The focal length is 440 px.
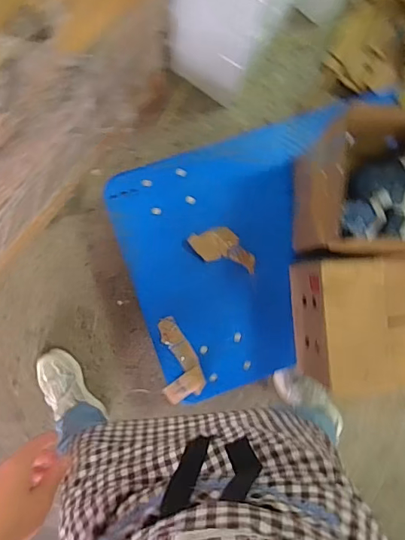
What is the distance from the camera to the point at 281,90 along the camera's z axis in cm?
125.6

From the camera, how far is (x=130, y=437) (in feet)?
2.608

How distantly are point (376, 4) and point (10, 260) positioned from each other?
1.258 m

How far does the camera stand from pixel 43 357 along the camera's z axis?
3.856 feet

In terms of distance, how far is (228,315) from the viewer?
1.046 m

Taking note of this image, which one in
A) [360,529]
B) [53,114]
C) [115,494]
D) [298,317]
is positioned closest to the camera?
[360,529]

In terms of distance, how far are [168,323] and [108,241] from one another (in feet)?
1.092

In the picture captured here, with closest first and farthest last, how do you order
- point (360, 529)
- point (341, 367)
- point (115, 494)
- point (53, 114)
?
point (360, 529)
point (115, 494)
point (53, 114)
point (341, 367)

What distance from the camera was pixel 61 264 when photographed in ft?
4.005

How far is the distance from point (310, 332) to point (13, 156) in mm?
666

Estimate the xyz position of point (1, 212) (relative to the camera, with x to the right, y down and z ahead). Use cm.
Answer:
(-38.9, -11.6, 87.0)

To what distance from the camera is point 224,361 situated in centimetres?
104.5

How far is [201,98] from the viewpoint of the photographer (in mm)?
1201

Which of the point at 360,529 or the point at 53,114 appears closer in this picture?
the point at 360,529

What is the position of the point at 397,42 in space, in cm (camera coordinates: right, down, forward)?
(52.4, -61.2, 113.9)

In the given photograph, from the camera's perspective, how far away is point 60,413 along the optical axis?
110.7 cm

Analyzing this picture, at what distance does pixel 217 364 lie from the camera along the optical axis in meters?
1.043

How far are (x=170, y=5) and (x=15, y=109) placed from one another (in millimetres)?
431

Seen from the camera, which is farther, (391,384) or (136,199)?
(136,199)

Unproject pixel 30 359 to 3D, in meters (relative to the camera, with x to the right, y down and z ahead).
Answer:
(-0.462, 0.237, 1.221)

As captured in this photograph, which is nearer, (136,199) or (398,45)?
(136,199)

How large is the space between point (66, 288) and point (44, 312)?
86mm

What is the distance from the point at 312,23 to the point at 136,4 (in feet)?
2.458
